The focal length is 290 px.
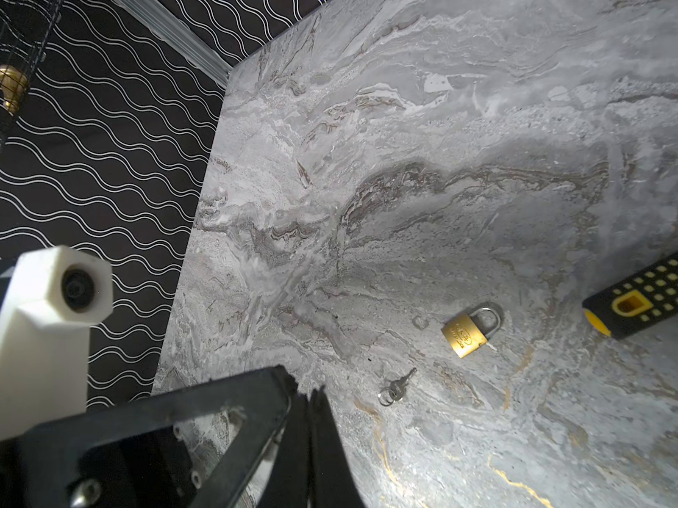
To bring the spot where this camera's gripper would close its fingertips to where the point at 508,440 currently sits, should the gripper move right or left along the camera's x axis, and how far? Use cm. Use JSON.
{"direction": "right", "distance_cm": 12.7}

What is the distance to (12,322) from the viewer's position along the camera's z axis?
0.10 meters

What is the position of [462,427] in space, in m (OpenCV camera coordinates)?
(0.092, 0.123, 0.229)

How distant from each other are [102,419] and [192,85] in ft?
2.37

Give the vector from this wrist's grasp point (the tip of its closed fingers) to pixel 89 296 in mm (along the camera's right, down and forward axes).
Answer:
(-111, -28, 32)

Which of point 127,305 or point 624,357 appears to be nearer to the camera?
point 624,357

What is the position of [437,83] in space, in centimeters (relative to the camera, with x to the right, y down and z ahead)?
(10.3, -17.0, 31.0)

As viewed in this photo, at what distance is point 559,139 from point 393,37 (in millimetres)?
234

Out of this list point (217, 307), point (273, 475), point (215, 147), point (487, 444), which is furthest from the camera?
point (215, 147)

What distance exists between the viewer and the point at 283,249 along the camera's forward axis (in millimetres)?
382

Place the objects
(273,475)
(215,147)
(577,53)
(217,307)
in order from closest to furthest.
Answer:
(273,475)
(577,53)
(217,307)
(215,147)

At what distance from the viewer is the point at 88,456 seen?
0.259ft

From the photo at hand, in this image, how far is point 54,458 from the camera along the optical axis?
7.5cm

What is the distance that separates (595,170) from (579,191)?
1.6 centimetres

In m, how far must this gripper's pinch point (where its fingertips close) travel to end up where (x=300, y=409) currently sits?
0.01

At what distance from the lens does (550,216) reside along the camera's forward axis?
23.0cm

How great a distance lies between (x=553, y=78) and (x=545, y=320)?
18.5cm

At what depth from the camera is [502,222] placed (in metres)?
0.25

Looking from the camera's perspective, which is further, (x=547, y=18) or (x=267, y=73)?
(x=267, y=73)

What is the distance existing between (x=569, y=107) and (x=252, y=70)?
53.2 centimetres

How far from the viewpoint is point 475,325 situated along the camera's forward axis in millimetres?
230

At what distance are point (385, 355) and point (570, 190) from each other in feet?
0.62

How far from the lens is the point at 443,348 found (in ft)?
0.82

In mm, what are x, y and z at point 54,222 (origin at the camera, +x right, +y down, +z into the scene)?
(-466, -48, 417)

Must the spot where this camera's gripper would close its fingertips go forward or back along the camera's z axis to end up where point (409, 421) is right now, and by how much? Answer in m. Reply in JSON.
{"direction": "forward", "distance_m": 0.155}

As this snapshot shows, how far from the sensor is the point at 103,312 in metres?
0.13

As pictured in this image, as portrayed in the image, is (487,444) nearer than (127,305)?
Yes
